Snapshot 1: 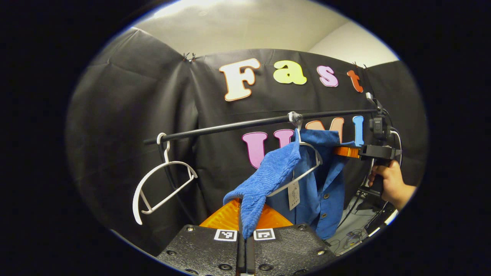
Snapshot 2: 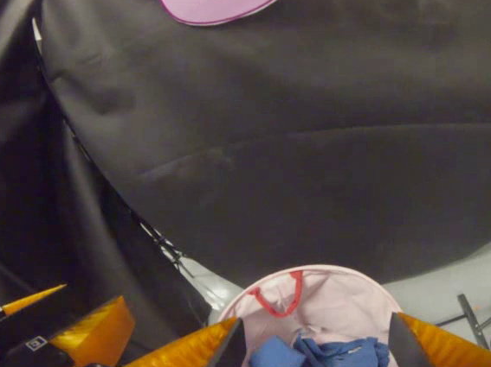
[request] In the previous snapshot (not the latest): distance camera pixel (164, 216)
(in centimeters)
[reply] 33.4 centimeters
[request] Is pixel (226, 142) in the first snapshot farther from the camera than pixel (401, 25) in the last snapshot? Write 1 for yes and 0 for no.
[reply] 1
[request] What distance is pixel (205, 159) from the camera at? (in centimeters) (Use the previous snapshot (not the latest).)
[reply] 72.7 centimeters
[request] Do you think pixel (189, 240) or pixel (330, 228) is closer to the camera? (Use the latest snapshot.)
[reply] Pixel (330, 228)
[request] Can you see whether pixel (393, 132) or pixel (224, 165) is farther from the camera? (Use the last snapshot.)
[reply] Pixel (224, 165)
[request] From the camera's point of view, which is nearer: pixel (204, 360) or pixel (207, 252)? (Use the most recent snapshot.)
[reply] Pixel (204, 360)
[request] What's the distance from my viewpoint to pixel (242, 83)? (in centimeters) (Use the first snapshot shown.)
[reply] 68.5 centimeters
